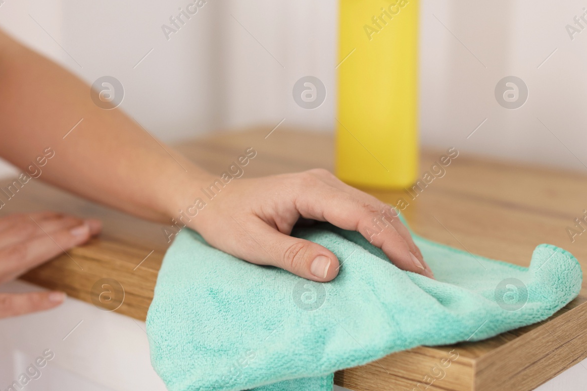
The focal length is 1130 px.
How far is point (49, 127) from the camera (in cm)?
99.6
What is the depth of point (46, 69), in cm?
101.9
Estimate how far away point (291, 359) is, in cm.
72.4
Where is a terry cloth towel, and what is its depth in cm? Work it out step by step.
Pixel: (328, 324)
Edge pixels: (150, 349), (580, 278)
Size in pixels = √((580 - 150)² + (349 - 278)²) = 436 px
Real size ≈ 29.0 cm
Depth = focal length × real size / size in pixels = 1130 × 29.0 / 436 = 75.2 cm
